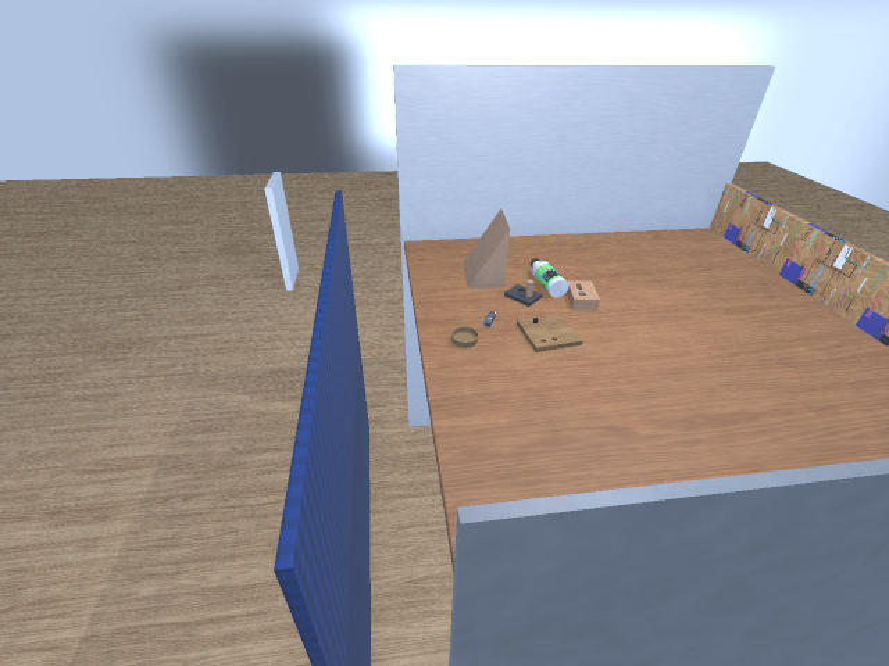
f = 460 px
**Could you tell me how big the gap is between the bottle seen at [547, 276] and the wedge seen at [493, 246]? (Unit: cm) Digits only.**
9.0

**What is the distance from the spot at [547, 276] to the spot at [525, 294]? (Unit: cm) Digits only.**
8.5

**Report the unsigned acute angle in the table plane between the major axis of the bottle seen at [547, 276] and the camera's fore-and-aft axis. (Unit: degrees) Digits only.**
17

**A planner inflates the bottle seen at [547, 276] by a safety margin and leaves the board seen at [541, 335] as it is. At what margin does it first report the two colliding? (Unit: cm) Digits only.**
9.6

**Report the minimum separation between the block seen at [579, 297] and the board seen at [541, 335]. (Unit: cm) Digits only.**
5.8

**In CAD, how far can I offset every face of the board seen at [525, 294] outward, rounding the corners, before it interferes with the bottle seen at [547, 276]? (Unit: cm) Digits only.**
1.9

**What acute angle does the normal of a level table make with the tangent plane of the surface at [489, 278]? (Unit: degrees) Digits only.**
0

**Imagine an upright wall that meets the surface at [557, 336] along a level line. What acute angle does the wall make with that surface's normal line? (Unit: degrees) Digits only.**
1

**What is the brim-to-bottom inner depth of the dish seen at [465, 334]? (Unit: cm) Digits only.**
1.4

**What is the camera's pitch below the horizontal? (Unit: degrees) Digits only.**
36

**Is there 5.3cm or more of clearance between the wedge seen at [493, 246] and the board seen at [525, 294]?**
No.

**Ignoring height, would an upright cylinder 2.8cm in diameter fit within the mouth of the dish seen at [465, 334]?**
Yes.

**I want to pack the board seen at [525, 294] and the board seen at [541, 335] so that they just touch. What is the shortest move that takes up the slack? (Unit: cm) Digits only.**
6.8

